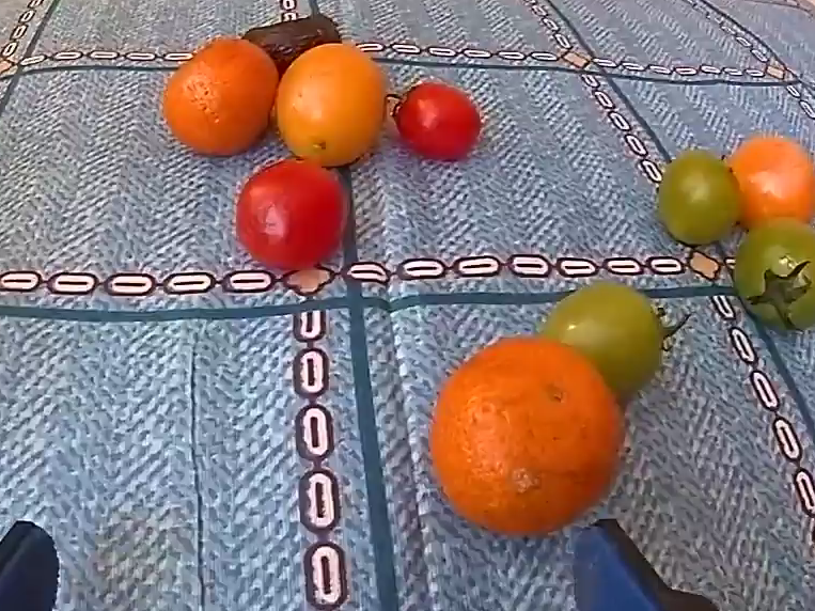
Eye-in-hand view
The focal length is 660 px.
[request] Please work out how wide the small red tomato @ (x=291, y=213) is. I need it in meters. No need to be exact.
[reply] 0.03 meters
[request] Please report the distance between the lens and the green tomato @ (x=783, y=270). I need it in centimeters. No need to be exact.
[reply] 15 centimeters
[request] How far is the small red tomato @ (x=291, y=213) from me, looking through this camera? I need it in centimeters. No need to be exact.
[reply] 16 centimeters
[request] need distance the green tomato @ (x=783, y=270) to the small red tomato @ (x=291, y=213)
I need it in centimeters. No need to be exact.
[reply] 14 centimeters
